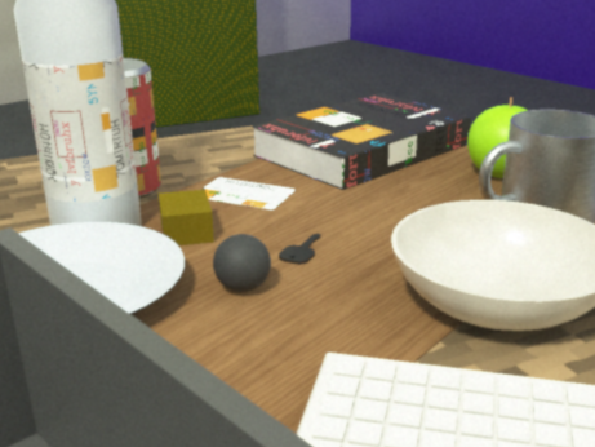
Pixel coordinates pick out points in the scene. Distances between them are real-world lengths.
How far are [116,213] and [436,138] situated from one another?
36.6 cm

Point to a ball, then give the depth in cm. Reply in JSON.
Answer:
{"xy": [242, 262], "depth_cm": 54.1}

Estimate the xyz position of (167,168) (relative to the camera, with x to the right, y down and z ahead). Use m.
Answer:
(-0.138, -0.058, 0.813)

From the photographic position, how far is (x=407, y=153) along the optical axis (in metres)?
0.80

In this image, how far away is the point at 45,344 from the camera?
36.3cm

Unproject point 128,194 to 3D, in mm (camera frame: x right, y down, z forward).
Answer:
(-142, -24, 644)

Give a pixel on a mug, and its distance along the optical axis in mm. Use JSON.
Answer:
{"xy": [551, 162], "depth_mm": 631}

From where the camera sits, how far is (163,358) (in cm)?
27.9

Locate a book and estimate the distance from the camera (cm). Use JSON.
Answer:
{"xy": [360, 138], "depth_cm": 78.7}

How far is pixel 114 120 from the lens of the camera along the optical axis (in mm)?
612

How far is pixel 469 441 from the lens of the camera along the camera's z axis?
0.39m

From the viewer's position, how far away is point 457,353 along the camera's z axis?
0.49 metres

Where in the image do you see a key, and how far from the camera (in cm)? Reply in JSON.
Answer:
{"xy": [300, 252], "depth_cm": 61.8}

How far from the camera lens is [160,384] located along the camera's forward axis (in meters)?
0.28

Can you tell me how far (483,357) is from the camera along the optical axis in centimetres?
48.7
